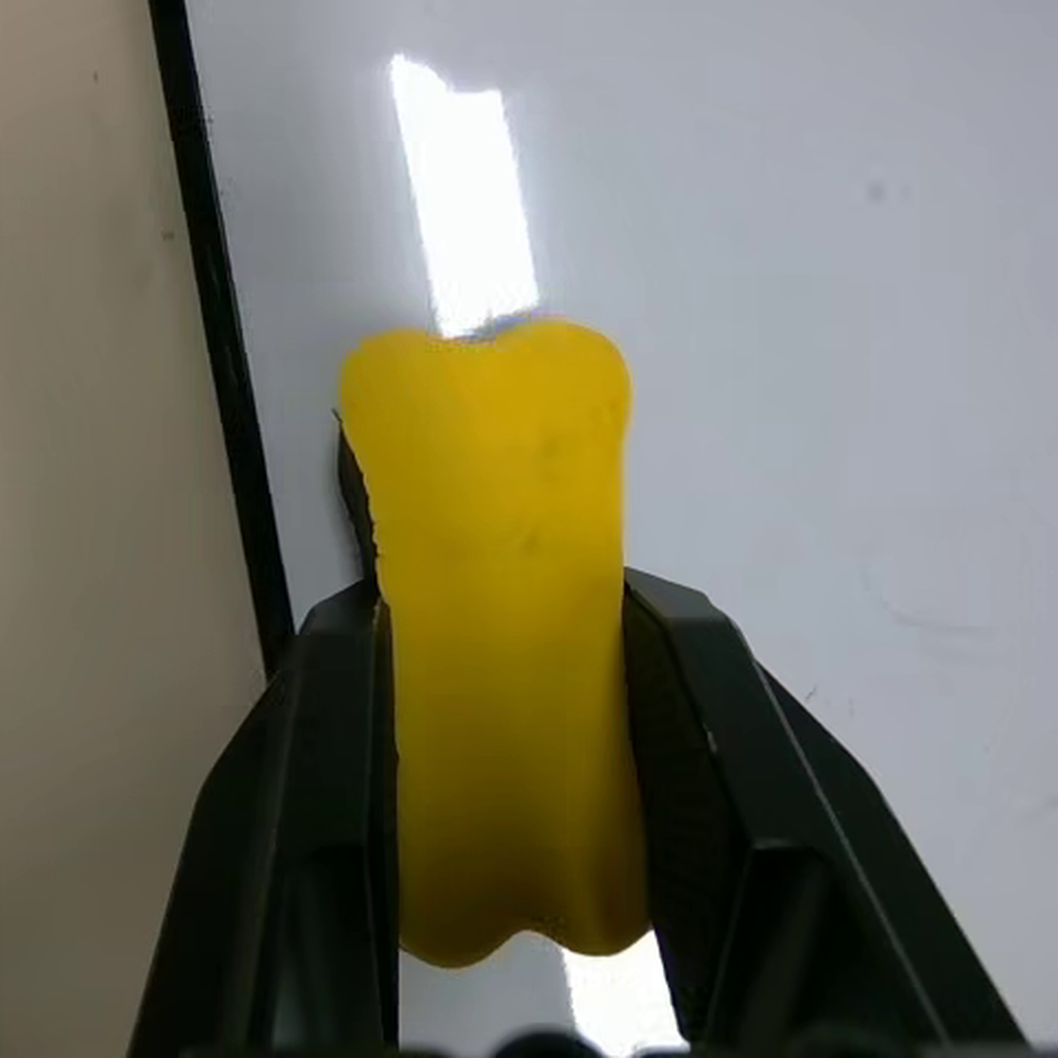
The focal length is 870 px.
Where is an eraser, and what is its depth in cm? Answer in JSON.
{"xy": [499, 640], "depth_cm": 8.4}
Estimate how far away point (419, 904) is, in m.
0.082
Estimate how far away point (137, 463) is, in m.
0.100
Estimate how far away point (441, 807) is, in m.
0.083
